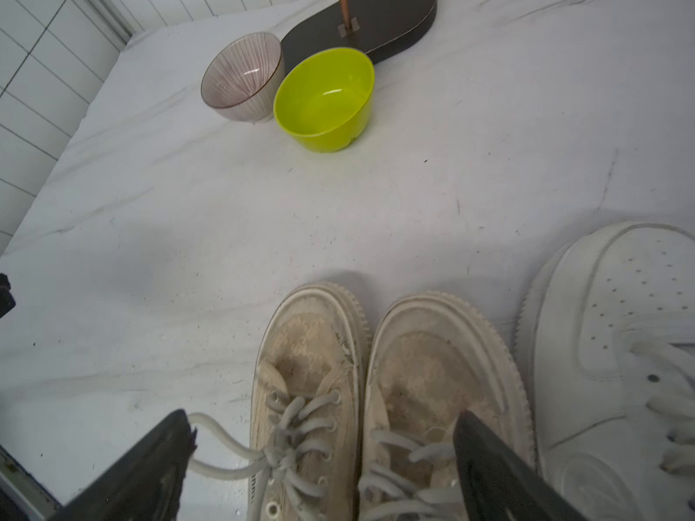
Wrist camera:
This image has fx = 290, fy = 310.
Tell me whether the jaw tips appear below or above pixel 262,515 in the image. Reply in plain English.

The jaw tips appear above pixel 262,515 in the image.

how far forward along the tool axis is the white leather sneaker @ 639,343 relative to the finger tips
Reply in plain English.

2.1 inches or so.

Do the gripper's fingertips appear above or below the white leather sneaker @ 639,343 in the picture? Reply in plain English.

In the picture, the gripper's fingertips are below the white leather sneaker @ 639,343.

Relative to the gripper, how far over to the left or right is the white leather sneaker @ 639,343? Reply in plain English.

Close to 6.3 inches right.

